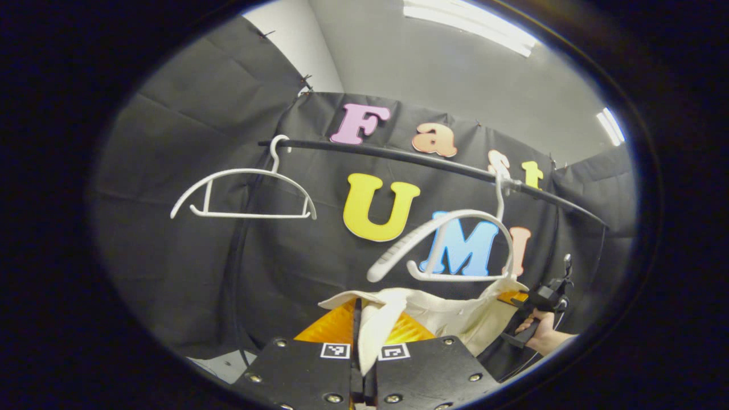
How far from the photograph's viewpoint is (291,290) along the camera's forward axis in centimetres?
77.9

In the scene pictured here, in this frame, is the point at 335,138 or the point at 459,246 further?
the point at 335,138

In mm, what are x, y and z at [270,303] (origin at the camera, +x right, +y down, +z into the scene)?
(-507, 583, 763)

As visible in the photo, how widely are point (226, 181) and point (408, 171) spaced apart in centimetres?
93.9

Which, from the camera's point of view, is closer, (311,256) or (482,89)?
(311,256)

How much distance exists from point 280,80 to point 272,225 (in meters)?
1.033

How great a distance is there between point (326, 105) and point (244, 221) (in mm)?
976

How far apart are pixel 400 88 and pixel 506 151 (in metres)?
1.869

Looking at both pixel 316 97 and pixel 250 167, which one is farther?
pixel 316 97

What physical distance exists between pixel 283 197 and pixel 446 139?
98.5 centimetres

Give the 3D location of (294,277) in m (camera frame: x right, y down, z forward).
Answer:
(-0.349, 0.390, 0.793)

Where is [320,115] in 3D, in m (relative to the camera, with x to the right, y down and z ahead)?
(-0.283, -0.680, 1.011)

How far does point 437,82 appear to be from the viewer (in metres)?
1.604

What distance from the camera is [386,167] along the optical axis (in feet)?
2.992

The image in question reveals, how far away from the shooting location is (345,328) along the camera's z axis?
9.5 centimetres

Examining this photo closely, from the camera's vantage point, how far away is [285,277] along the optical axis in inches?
31.26

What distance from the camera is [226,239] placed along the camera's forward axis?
745 mm

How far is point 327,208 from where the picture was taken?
872mm

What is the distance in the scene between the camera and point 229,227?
2.499ft

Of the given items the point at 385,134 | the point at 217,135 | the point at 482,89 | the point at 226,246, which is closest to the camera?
the point at 217,135

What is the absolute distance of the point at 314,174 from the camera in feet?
3.035

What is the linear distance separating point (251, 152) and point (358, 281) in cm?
94.1

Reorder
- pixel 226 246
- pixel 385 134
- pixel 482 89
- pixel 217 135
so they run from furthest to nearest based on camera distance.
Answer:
pixel 482 89 → pixel 385 134 → pixel 226 246 → pixel 217 135
